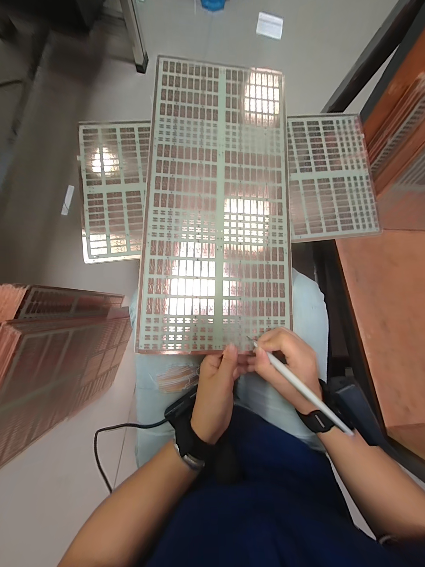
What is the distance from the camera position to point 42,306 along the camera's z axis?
380 mm

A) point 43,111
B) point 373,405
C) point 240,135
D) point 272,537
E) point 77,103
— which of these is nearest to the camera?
point 272,537

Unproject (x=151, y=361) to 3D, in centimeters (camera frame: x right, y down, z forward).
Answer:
(-9.5, 12.1, 29.5)

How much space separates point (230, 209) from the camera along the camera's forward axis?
1.050 ft

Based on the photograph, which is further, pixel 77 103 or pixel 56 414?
pixel 77 103

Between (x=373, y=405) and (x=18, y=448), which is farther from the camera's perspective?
(x=373, y=405)

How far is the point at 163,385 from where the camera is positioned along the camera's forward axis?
29.4 centimetres

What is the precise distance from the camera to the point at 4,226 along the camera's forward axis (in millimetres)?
613

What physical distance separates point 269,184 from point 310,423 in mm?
372

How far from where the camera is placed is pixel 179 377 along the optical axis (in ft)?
0.975

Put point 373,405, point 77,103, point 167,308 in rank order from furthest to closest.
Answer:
point 77,103 > point 373,405 > point 167,308

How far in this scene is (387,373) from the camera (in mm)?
407

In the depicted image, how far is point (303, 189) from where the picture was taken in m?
0.346

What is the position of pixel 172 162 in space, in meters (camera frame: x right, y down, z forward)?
(-0.068, -0.204, 0.320)

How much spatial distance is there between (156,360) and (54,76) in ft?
3.507

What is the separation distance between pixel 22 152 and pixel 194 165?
730mm

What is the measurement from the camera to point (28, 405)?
0.337m

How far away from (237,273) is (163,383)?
0.207 metres

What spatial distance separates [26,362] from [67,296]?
174 mm

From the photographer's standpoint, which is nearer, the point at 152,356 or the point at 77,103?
the point at 152,356

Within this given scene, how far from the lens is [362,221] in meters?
0.350

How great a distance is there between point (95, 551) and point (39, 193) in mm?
924

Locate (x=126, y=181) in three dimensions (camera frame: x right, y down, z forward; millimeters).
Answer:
(-143, -171, 318)
